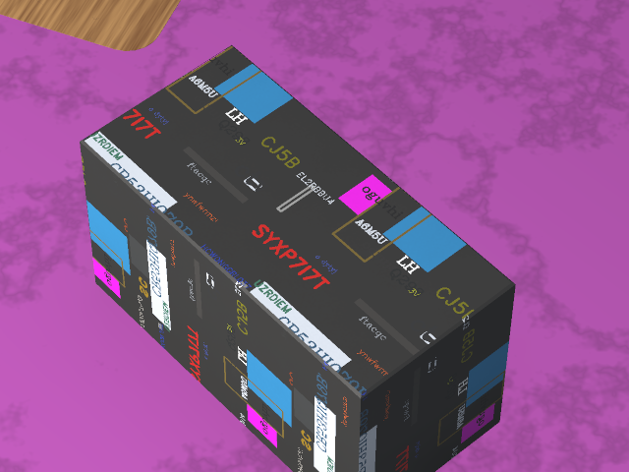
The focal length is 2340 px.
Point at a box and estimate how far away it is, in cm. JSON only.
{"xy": [295, 276], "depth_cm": 67.0}
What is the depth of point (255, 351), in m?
0.69
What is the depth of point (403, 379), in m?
0.66
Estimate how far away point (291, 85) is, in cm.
81.3
